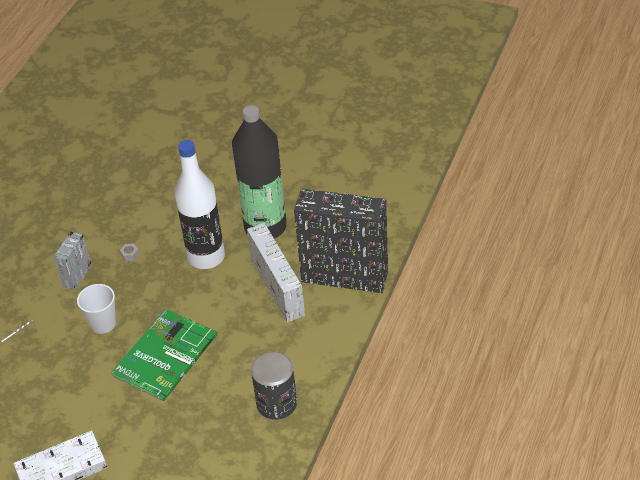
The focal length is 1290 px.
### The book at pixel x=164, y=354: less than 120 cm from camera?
nope

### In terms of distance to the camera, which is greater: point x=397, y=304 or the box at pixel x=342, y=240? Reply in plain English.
I think point x=397, y=304.

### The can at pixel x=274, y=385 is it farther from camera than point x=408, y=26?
nope

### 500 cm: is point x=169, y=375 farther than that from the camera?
nope

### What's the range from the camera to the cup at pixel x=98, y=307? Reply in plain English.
I'd say 248 cm.

